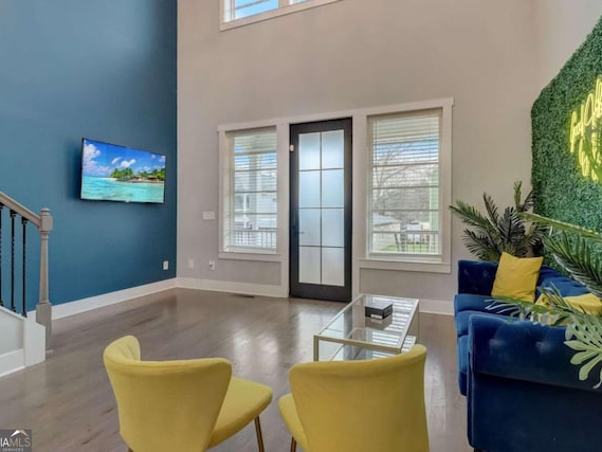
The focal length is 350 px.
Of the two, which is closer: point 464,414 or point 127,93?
point 464,414

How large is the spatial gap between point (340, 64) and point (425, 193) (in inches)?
81.4

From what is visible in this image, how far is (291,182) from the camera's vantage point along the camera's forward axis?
5.03 metres

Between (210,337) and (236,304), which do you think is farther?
(236,304)

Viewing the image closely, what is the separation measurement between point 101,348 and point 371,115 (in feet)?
12.9

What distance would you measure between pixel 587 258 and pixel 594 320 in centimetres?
31

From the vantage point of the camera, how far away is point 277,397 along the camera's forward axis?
89.2 inches

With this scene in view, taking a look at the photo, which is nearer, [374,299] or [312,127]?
[374,299]

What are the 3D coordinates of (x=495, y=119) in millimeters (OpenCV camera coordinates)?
(2218, -1217, 3937)

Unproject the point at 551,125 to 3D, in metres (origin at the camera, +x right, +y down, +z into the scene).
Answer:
(2.29, -0.92, 3.15)

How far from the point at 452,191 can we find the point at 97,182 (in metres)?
4.28

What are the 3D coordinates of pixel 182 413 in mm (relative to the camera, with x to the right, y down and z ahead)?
(-394, 623, 1155)

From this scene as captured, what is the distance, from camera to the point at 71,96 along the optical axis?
404 centimetres

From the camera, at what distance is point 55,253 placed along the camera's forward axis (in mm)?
3908

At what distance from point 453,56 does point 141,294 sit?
5152 mm

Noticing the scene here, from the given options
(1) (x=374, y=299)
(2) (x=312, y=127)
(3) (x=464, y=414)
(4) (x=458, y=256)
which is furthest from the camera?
(2) (x=312, y=127)

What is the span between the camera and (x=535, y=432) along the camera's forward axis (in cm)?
142

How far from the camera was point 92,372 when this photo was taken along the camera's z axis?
8.53ft

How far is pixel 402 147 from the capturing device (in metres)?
4.41

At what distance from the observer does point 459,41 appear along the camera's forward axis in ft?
13.4

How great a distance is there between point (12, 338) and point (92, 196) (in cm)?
202

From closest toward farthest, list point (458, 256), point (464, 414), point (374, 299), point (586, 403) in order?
1. point (586, 403)
2. point (464, 414)
3. point (374, 299)
4. point (458, 256)

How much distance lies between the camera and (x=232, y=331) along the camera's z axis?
11.5 ft
